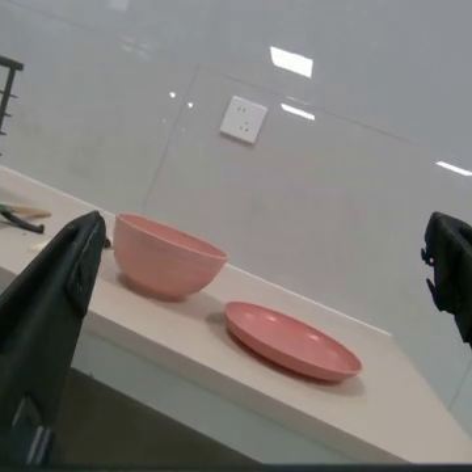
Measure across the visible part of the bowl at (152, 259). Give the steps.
Physical span ≈ 12.2 cm
Edge pixels: (113, 243), (209, 282)
Apparent span = √((209 - 113)² + (282 - 243)²) = 104 px
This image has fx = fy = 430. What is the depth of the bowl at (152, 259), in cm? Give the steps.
Depth = focal length × physical span / apparent span = 430 × 12.2 / 104 = 50.4 cm
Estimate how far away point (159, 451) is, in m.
0.390
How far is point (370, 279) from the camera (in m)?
0.913
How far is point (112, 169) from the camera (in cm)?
105.5
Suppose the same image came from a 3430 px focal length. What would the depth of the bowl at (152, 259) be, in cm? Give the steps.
Depth = focal length × physical span / apparent span = 3430 × 12.2 / 104 = 402.4 cm
